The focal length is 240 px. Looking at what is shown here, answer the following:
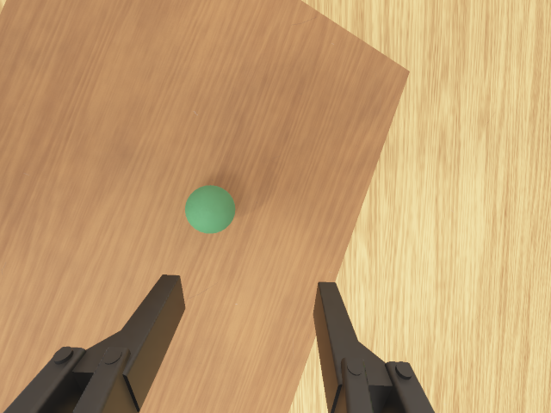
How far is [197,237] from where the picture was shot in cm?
23.0

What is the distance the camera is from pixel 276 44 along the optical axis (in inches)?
9.41

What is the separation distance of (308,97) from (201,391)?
0.321m

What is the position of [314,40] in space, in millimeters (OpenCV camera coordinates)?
(41, -173, 249)

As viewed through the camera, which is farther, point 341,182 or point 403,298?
point 403,298

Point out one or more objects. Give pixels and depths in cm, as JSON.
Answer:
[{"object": "ball", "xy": [210, 209], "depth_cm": 19.0}]

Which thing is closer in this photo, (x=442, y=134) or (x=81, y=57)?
(x=81, y=57)

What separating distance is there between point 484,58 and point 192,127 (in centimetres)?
38.0

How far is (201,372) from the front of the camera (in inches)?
9.38

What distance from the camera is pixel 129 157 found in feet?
0.692

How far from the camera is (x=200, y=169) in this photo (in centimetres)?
22.7

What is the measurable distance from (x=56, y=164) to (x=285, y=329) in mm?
263

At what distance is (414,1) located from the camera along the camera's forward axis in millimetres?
278

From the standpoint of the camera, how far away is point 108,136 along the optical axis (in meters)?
0.206

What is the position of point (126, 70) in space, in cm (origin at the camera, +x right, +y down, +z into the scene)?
(-12.9, -11.8, 20.7)

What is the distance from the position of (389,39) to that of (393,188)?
0.170 meters

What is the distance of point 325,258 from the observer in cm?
26.7

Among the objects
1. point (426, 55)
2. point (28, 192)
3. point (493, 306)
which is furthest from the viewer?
point (493, 306)
